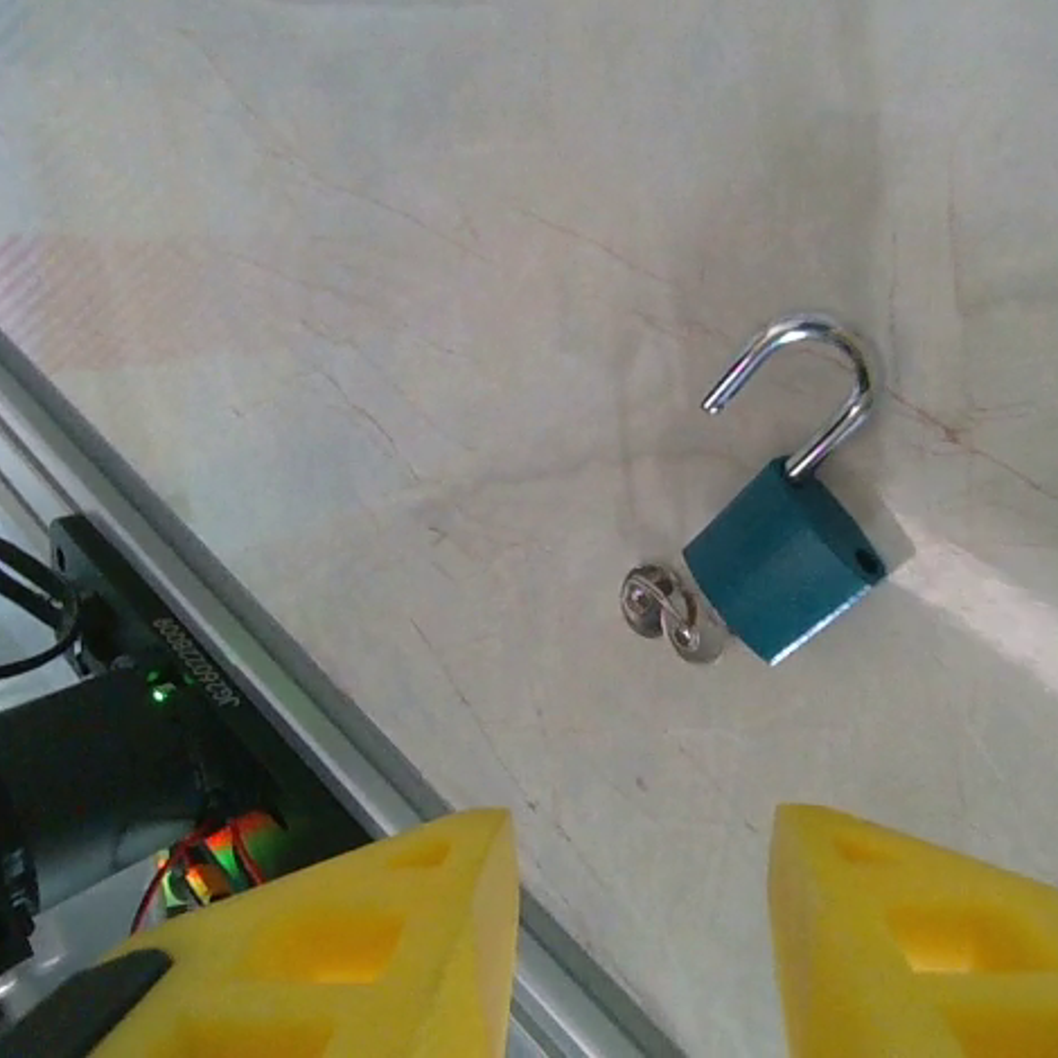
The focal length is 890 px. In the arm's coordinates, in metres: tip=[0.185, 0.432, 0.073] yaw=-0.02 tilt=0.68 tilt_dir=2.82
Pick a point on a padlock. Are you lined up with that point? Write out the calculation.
Padlock: pixel (783, 560)
Where the gripper would land if lowered straight down: (880, 652)
Error right in the image ≈ -0.011 m
Error up in the image ≈ 0.017 m
Image right, in the arm's axes = (cos(yaw), sin(yaw)) = (cos(-0.02), sin(-0.02)) = (1.000, -0.020)
Image up, in the arm's axes = (-sin(yaw), cos(yaw)) = (0.020, 1.000)
Move = error right × image right + error up × image up = -0.011 × (1.000, -0.020) + 0.017 × (0.020, 1.000) = (-0.011, 0.017) m
Goal = tip + move = (0.185, 0.432) + (-0.011, 0.017) = (0.174, 0.449) m
Distance to move = √((-0.011)² + 0.017²) = 0.02025 m
Lined up (within 0.02 m)? 0.02025 ≥ 0.02, so no
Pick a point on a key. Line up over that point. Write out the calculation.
Key: pixel (671, 610)
Where the gripper would land if lowered straight down: (880, 652)
Error right in the image ≈ -0.040 m
Error up in the image ≈ -0.002 m
Image right, in the arm's axes = (cos(yaw), sin(yaw)) = (cos(-0.02), sin(-0.02)) = (1.000, -0.020)
Image up, in the arm's axes = (-sin(yaw), cos(yaw)) = (0.020, 1.000)
Move = error right × image right + error up × image up = -0.040 × (1.000, -0.020) + (-0.002) × (0.020, 1.000) = (-0.040, -0.001) m
Goal = tip + move = (0.185, 0.432) + (-0.040, -0.001) = (0.145, 0.431) m
Distance to move = √((-0.040)² + (-0.001)²) = 0.040 m
Lined up before the move (within 0.02 m)? 0.040 ≥ 0.02, so no
